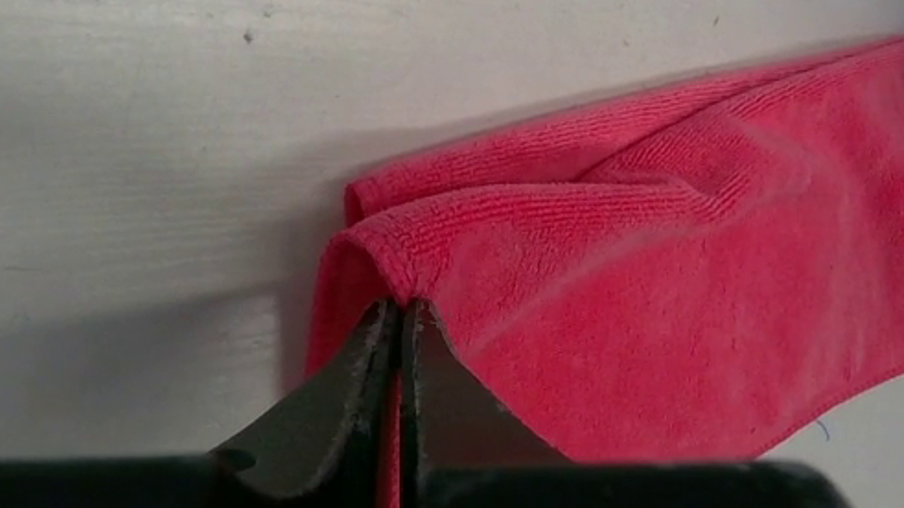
Right now, the red cloth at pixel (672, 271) is 11.3 centimetres from the gripper tips.
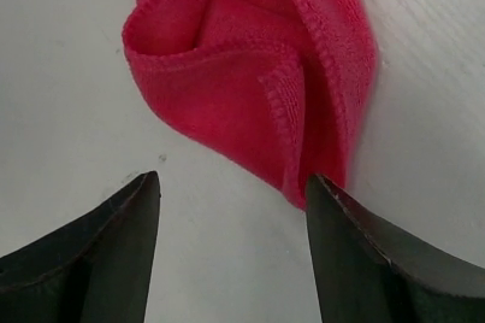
Right now, the red cloth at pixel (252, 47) is 6.3 centimetres from the gripper tips.
